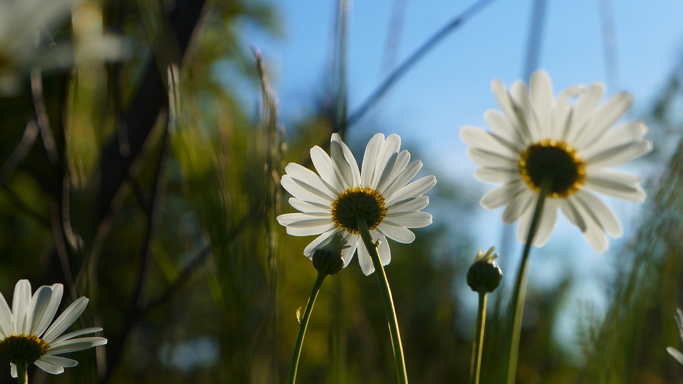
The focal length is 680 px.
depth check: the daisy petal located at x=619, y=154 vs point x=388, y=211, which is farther point x=388, y=211
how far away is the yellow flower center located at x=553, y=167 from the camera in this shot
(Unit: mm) 181
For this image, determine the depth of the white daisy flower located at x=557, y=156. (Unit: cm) 18.2
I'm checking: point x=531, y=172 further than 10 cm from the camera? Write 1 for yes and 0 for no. 1
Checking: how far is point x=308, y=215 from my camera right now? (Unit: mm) 200
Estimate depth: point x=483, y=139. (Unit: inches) 7.2
